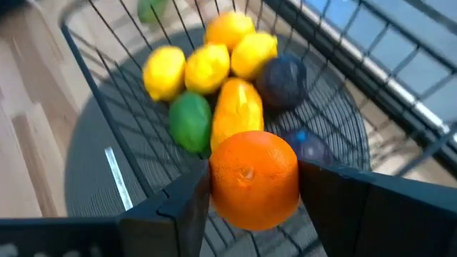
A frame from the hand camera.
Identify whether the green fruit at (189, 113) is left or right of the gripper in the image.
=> left
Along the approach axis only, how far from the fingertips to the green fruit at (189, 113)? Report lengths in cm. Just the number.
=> 14.5
